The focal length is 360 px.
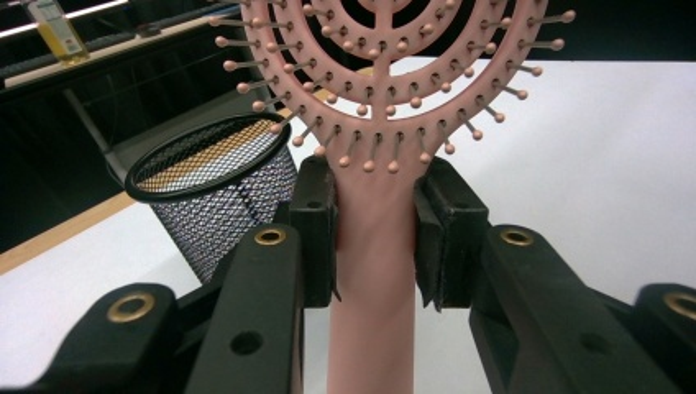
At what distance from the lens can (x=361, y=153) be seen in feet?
0.292

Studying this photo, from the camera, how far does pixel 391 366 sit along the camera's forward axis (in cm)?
9.6

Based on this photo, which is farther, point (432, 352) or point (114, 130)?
point (114, 130)

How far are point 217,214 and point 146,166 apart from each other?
0.063 metres

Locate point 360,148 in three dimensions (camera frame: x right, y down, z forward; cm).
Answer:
(0.3, -1.2, 8.9)

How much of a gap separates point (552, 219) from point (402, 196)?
0.613 feet

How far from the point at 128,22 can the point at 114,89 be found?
27.6cm

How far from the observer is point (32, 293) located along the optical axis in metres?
0.291

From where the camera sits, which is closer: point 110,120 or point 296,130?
point 296,130

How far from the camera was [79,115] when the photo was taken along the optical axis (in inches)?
53.10

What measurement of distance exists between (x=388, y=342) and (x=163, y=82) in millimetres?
1837

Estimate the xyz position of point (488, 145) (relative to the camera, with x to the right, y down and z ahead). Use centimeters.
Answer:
(12.6, -4.6, 31.9)

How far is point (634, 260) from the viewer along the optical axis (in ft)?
0.635

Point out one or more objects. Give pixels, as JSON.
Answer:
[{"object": "mesh cup", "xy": [215, 197]}]

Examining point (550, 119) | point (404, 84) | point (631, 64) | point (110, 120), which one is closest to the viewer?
point (404, 84)

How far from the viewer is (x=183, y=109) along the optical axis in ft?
5.588

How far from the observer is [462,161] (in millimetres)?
307

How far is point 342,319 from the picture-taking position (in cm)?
9.6
